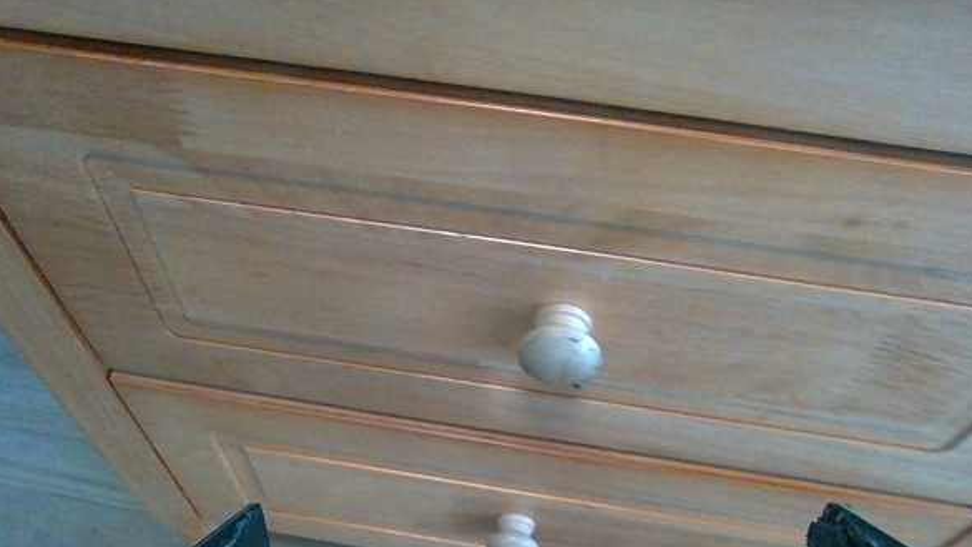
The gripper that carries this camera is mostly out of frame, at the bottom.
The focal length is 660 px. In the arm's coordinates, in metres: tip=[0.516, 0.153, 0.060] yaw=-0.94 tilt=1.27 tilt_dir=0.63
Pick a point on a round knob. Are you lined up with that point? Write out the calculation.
Round knob: at (559, 344)
Where the gripper would land if it went straight down: below the image
Offset right in the image ≈ 0.016 m
Offset up in the image ≈ 0.087 m
Image right, in the arm's axes = (cos(yaw), sin(yaw)) = (cos(-0.94), sin(-0.94)) = (0.590, -0.808)
Image up, in the arm's axes = (-sin(yaw), cos(yaw)) = (0.808, 0.590)
Move = offset right × image right + offset up × image up = 0.016 × (0.590, -0.808) + 0.087 × (0.808, 0.590) = (0.080, 0.038) m
New position = tip + move = (0.516, 0.153) + (0.080, 0.038) = (0.596, 0.191) m
Length of the move = √(0.080² + 0.038²) = 0.089 m
Lined up (within 0.02 m)? 0.089 ≥ 0.02, so no
